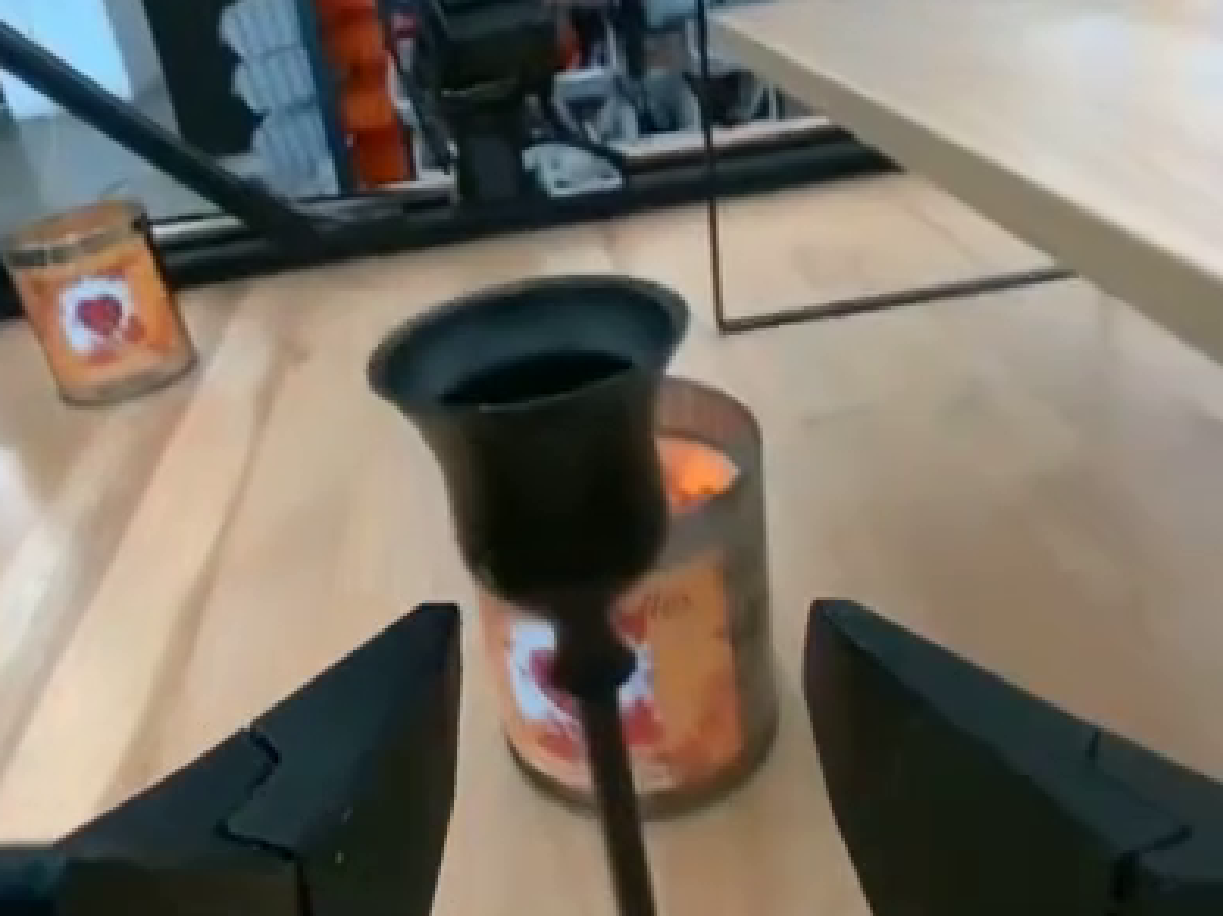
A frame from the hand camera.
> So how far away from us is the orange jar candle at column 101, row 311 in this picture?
about 52.3 cm
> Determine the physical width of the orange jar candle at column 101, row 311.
about 7.2 cm
